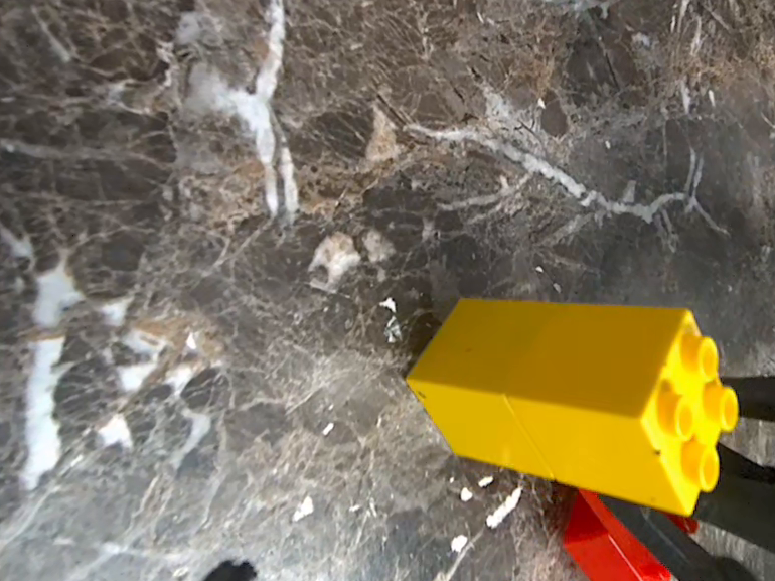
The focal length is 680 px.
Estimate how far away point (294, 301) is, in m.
0.17
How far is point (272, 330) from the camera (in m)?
0.17
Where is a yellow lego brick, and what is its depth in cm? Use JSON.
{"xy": [619, 404], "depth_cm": 14.9}
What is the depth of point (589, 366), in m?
0.16
